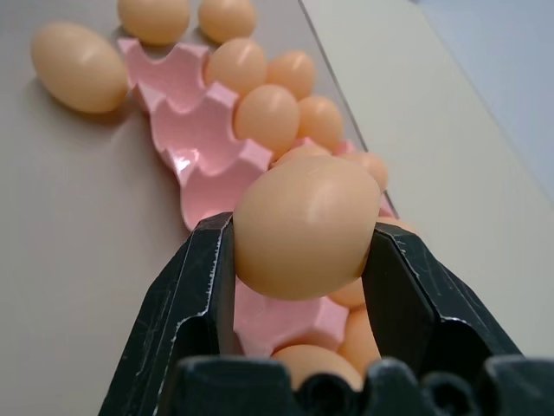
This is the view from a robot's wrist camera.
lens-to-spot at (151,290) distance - 6.6 cm
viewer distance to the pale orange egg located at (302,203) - 8.6 cm
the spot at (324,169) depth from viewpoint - 9.4 cm
